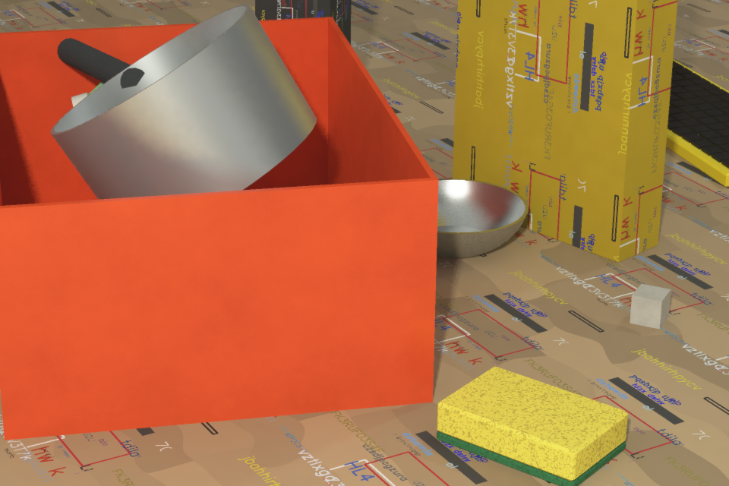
(1) For my depth test, please say which of the sponge located at (532, 427) and the cube located at (650, 306) is the farther object.
Solution: The cube.
(2) How far off is the pot located at (184, 112) from whoever took this picture? (Unit: m)
Solution: 1.21 m.
(3) Range to the bowl located at (476, 214)? (Unit: m)
Solution: 1.56 m.
(4) Estimate the camera's range to the surface at (495, 315). (Unit: m)
Solution: 1.40 m.
(5) How much distance separates the camera from the surface at (192, 154)? (Unit: m)
Solution: 1.21 m.
(6) Say how far the bowl located at (476, 214) is from the pot located at (184, 112). (Unit: m)
Solution: 0.42 m.
(7) Depth order question: does the surface at (112, 207) come after the surface at (571, 192) going away from the camera?
Solution: No.
(8) How far does the camera sit from the surface at (276, 95)? (Unit: m)
Solution: 1.25 m.
